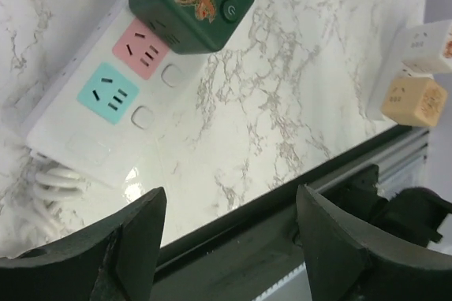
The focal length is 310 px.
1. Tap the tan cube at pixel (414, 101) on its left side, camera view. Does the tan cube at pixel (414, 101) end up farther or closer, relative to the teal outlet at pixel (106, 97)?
Farther.
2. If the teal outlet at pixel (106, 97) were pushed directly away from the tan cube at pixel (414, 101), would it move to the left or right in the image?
Left.
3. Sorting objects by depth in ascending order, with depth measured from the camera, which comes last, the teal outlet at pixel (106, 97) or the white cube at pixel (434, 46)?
The white cube.
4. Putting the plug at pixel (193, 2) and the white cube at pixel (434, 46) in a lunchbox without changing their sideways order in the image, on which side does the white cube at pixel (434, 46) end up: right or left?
Right.
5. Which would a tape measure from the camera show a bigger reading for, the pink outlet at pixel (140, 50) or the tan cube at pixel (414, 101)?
The tan cube.
